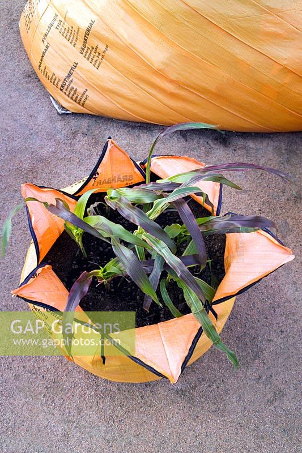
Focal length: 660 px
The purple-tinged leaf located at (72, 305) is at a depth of 1.31 m.
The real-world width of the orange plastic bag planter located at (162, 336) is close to 0.49 m.
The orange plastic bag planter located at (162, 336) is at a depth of 1.37 m.
